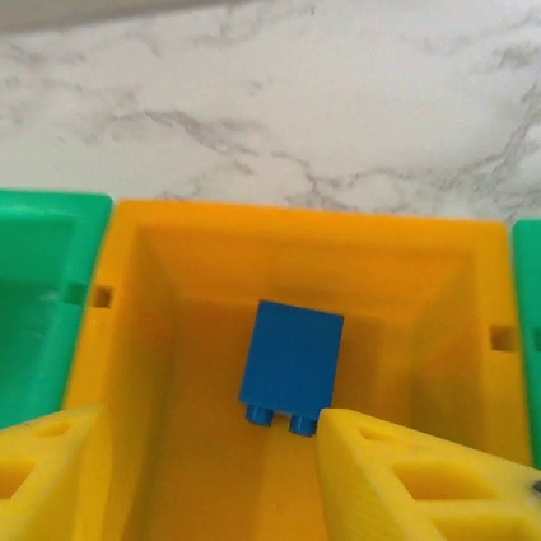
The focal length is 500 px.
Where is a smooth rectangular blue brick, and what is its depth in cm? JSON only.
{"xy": [292, 357], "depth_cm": 17.9}
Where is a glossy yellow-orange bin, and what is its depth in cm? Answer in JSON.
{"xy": [418, 264], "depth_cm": 15.5}
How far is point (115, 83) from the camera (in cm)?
28.6
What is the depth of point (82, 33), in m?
0.305
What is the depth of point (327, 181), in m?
0.244
